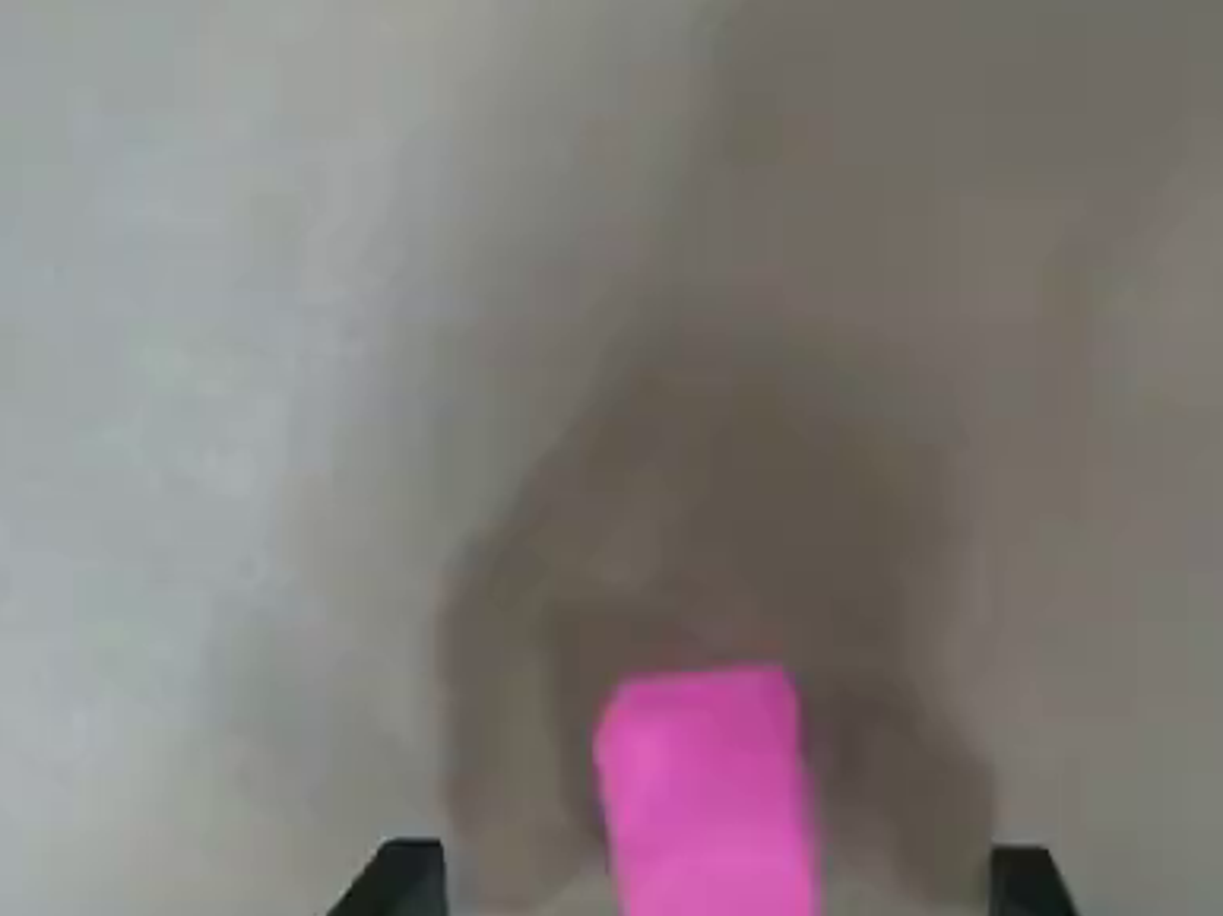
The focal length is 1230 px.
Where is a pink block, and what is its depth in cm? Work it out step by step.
Location: (708, 816)
Edges: (606, 831), (810, 803)
Size in the image = sqrt((810 - 606)^2 + (831 - 803)^2) = 206 px
Actual size: about 2.4 cm
Depth = focal length * actual size / size in the image = 1230 * 2.4 / 206 = 14.3 cm
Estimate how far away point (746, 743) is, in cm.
14.3
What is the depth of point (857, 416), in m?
0.142
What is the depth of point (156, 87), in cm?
13.7
